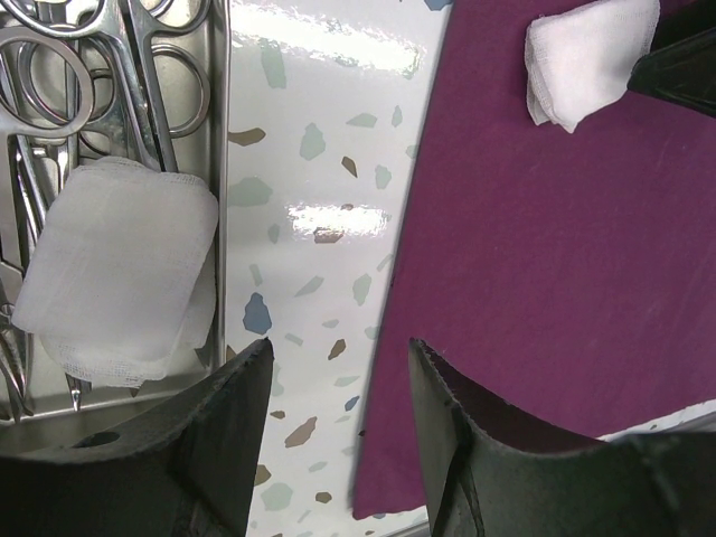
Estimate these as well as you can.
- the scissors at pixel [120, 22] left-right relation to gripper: Left.
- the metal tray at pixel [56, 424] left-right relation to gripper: Left.
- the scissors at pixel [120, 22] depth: 12.1cm.
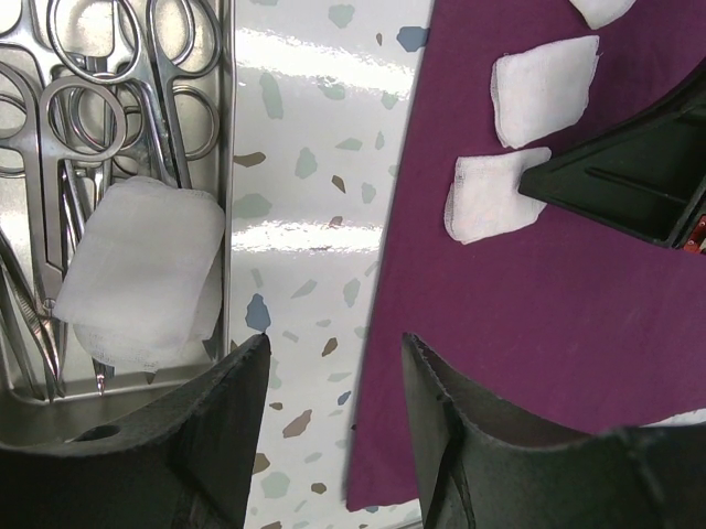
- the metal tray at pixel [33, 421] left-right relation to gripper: Left.
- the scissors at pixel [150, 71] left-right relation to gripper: Left.
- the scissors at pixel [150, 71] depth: 15.0cm.
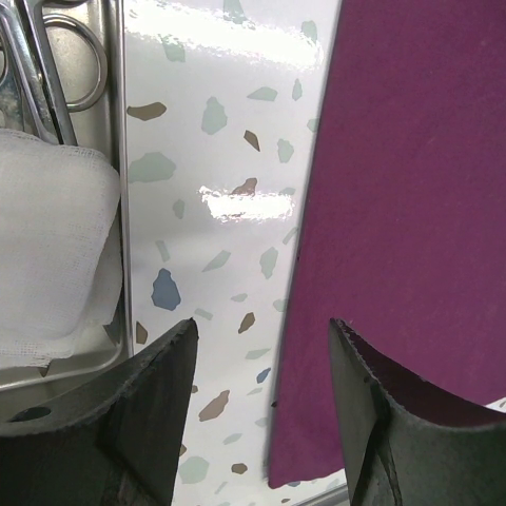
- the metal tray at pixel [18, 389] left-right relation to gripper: Left.
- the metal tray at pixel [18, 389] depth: 16.7cm.
